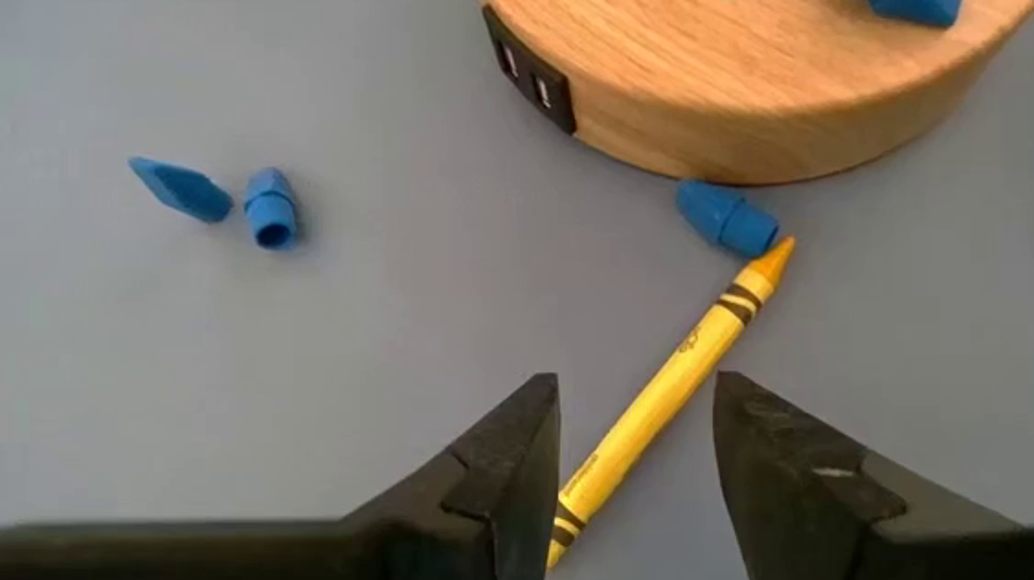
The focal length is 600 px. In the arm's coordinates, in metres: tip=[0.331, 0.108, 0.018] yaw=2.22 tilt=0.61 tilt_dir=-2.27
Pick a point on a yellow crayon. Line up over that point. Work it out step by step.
Yellow crayon: at (687, 368)
Spot straight below the gripper: (650, 410)
Gap right in the picture: about 0.009 m
Gap up in the picture: about 0.010 m
Picture right, in the arm's axes = (cos(yaw), sin(yaw)) = (cos(2.22), sin(2.22)) = (-0.605, 0.797)
Picture up, in the arm's axes = (-sin(yaw), cos(yaw)) = (-0.797, -0.605)
Move = gap right * picture right + gap up * picture up = 0.009 * (-0.605, 0.797) + 0.010 * (-0.797, -0.605) = (-0.013, 0.001) m
Goal = tip + move = (0.331, 0.108) + (-0.013, 0.001) = (0.318, 0.109) m
Length of the move = sqrt((-0.013)^2 + 0.001^2) = 0.013 m
Lined up before moving (within 0.02 m)? 0.013 < 0.02, so yes
